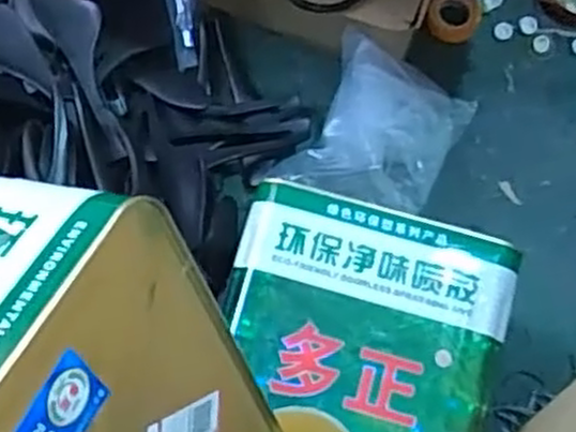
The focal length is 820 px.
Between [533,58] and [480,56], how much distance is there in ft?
0.203

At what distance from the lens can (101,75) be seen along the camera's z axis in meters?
0.933

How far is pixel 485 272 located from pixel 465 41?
0.393 metres

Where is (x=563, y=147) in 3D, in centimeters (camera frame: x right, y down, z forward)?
(31.5, -7.8, 96.4)

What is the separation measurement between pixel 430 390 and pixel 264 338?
5.42 inches

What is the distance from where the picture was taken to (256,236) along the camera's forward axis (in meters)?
0.697

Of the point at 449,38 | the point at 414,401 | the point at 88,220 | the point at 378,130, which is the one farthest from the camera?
the point at 449,38

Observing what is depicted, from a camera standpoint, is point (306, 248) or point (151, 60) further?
point (151, 60)

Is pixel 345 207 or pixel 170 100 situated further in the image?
pixel 170 100

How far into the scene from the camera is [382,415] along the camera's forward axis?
659mm

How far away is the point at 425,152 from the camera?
0.918 m

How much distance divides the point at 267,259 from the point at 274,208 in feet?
0.148

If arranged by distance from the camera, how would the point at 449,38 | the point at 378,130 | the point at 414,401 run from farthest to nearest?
the point at 449,38 > the point at 378,130 > the point at 414,401

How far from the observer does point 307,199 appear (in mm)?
705

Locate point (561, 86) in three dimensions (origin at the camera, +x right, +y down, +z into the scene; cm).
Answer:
(31.8, -15.1, 98.0)

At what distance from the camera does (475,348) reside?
0.673 metres

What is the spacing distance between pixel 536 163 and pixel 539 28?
16.5 centimetres

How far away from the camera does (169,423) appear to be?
1.249 ft

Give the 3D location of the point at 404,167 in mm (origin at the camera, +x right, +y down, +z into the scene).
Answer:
(127, -53, 914)

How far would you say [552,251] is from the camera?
93.1 cm

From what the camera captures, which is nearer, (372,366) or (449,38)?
(372,366)

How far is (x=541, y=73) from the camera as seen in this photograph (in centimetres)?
98.5

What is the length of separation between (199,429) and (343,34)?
59.5 cm
